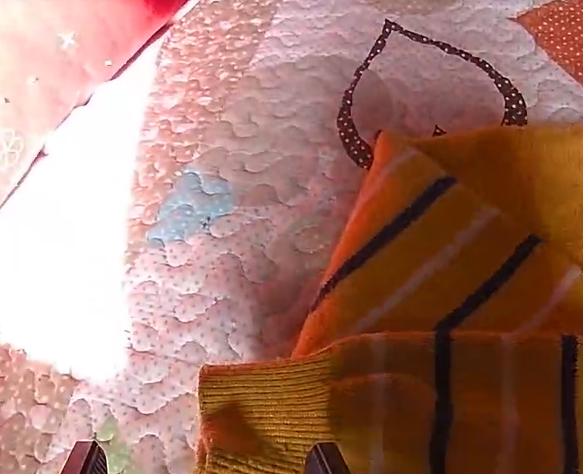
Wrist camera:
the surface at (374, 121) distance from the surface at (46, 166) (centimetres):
26
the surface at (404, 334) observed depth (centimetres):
15
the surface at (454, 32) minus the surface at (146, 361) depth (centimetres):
7
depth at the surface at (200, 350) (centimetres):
21
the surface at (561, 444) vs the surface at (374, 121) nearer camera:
surface at (561, 444)
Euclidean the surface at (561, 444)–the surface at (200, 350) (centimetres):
15
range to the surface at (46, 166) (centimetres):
37
